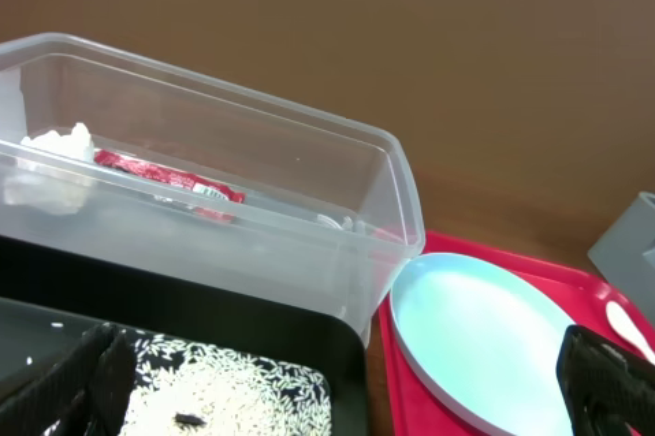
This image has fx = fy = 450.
The side-to-side move that centers the gripper on the red wrapper @ [141, 164] is seven inches to the left.
The lateral move that lines the hand up with the plate @ [480, 325] is four inches to the right.
To be level with the red wrapper @ [141, 164], the gripper must still advance twelve inches.
Projected onto the approach axis, the distance from the fingertips to the plate @ [480, 325] comes to nine inches.
